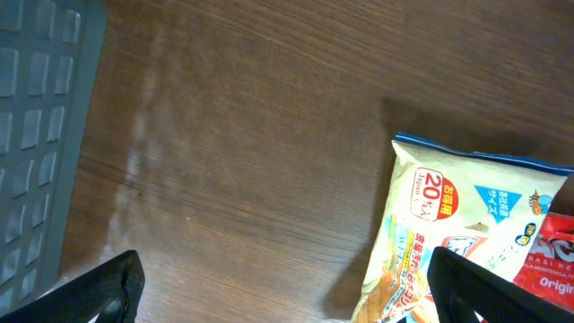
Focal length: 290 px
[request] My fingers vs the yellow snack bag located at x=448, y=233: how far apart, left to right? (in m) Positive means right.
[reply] 0.121
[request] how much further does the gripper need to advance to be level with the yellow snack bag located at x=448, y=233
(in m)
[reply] 0.100
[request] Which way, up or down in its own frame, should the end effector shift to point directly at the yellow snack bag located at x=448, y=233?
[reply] down
